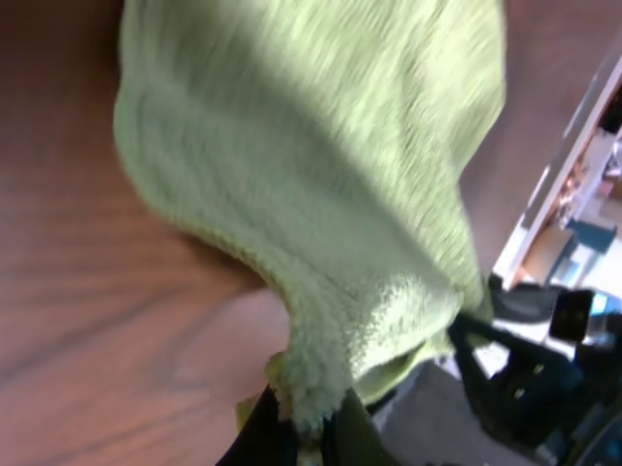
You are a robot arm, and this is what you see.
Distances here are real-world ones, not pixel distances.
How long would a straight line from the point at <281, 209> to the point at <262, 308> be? About 68 mm, straight-line.
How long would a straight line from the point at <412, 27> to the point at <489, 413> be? About 234 mm, straight-line.
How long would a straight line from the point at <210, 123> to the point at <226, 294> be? About 84 mm, straight-line.
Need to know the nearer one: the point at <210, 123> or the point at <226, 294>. That would be the point at <210, 123>.
